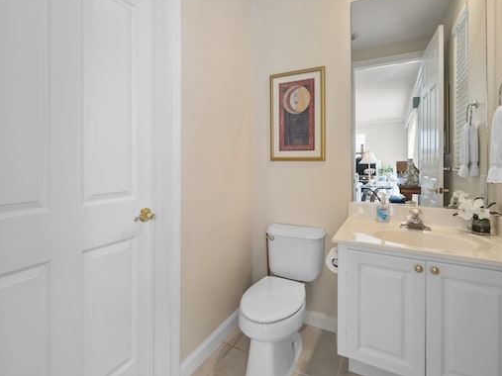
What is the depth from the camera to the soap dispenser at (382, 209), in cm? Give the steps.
Edge pixels: (382, 192), (382, 222)
True span across the view ≈ 18.7 cm
Apparent span = 222 - 192 = 30 px
Focal length ≈ 270 px
Depth = focal length * true span / apparent span = 270 * 18.7 / 30 = 168.3 cm
